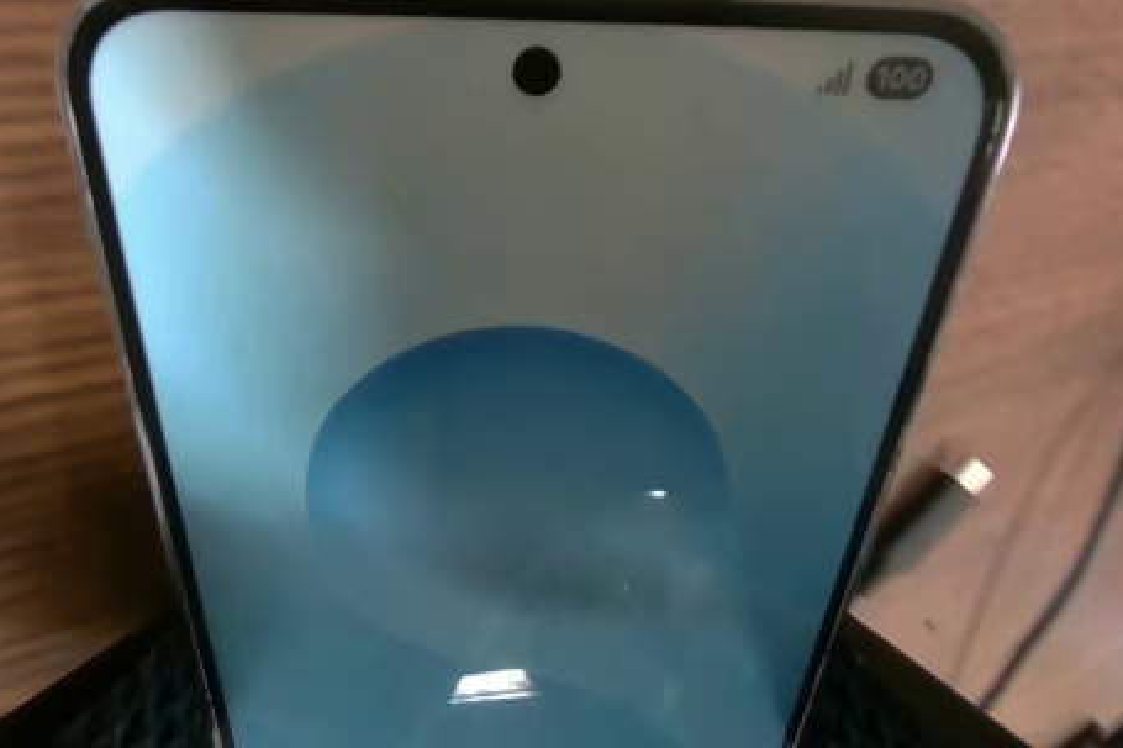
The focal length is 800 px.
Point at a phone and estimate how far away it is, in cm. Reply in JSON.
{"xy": [531, 235], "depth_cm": 6.0}
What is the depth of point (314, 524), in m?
0.073
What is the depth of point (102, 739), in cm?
7.0
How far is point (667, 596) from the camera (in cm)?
7.9
